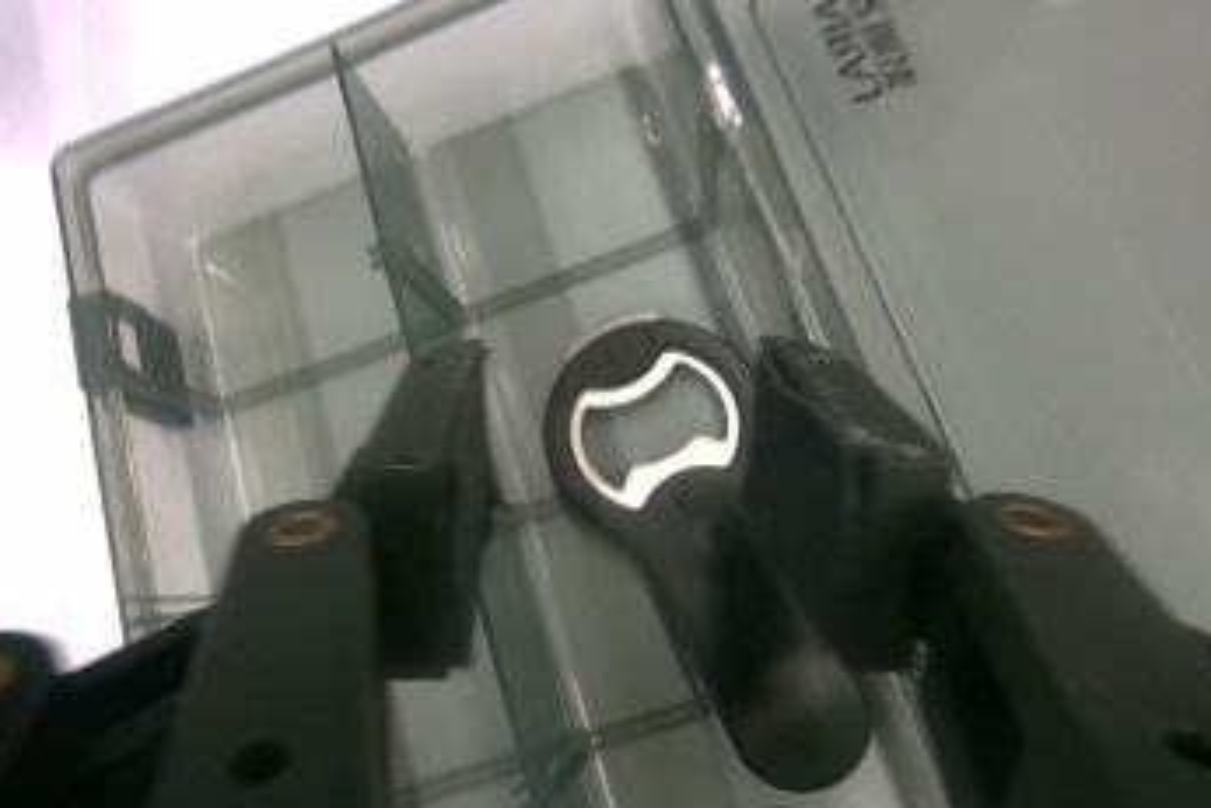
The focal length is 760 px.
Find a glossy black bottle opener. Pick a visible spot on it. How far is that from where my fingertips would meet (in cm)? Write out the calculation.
Where the fingertips would meet: at (626, 463), depth: about 11.2 cm
Glossy black bottle opener: at (775, 680), depth: about 14.1 cm
Forward = object depth - fingertip depth = 14.1 - 11.2 = 2.9 cm
Right of the fingertips: about 3.0 cm
Down from the fingertips: about 4.2 cm
Distance = sqrt(forward^2 + right^2 + down^2) = sqrt(2.9^2 + 3.0^2 + 4.2^2) = 5.9 cm
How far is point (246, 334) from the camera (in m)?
0.19
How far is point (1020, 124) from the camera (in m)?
0.16
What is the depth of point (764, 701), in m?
0.14
